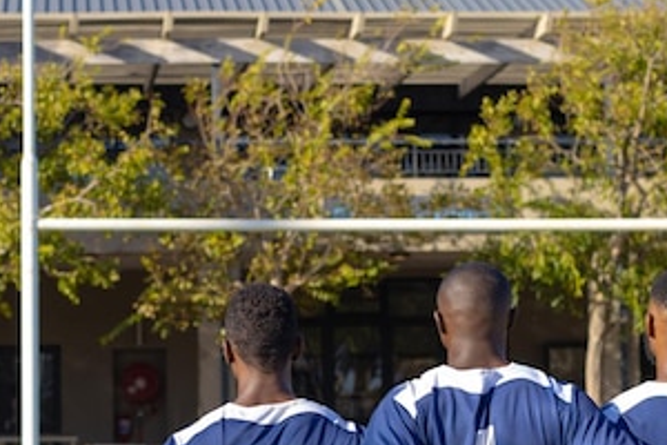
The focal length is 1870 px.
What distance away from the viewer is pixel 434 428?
4487 mm

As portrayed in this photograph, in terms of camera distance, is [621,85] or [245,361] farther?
[621,85]

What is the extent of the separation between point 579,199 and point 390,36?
316 cm

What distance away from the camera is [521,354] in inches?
1165

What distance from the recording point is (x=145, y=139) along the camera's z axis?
21982 millimetres

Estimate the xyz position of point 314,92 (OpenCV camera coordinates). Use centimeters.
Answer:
(-23, -159, 2297)

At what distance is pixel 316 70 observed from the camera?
23323mm

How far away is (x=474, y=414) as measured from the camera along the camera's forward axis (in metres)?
4.49

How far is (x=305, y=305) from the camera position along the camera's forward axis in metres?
25.7

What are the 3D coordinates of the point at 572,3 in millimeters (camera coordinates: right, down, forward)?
(3744, -3438, 29976)

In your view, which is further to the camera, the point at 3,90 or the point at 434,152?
the point at 434,152

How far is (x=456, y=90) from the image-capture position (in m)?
27.7

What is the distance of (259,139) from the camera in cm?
2289

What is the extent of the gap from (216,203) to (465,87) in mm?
5822

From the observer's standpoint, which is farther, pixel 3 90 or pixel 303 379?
pixel 303 379

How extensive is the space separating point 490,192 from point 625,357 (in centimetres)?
503

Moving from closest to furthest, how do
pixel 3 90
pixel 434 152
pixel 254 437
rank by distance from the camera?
pixel 254 437
pixel 3 90
pixel 434 152

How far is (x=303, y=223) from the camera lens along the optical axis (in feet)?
46.8

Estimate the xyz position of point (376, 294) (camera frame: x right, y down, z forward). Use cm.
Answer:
(67, 111, 2898)

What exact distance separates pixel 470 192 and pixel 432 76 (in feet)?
11.0

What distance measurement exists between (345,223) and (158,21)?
10070 millimetres

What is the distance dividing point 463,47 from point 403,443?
21.3 metres

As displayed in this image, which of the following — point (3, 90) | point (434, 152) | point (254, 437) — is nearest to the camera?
point (254, 437)
